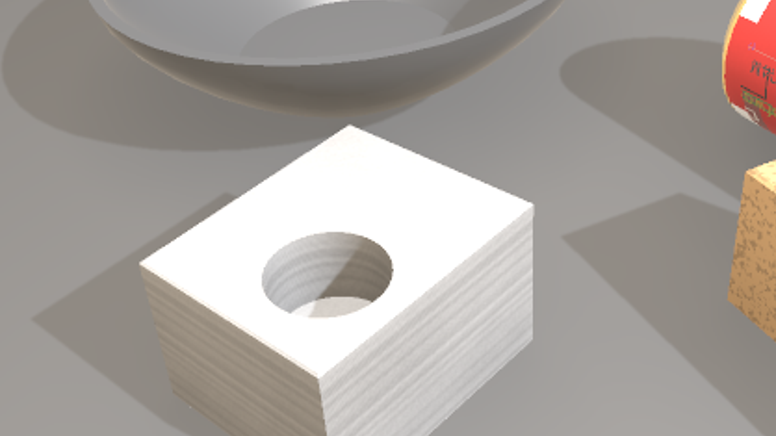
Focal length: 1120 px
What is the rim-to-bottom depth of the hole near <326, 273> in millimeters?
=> 18
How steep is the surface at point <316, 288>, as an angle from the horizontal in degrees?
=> 90
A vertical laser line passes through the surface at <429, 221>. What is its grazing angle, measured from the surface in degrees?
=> 90
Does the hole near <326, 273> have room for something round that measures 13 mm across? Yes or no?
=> Yes.
